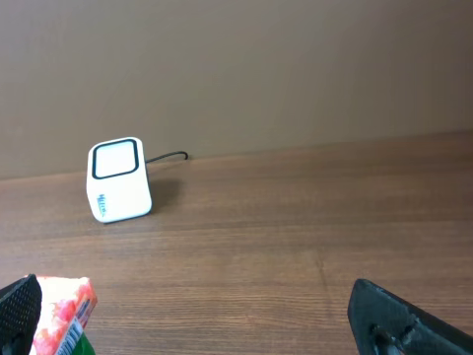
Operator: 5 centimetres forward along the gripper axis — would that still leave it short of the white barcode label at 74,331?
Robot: Yes
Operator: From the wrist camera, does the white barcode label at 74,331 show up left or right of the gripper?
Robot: Left
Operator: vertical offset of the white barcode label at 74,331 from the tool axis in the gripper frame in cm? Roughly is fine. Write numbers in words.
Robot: Down: nine centimetres
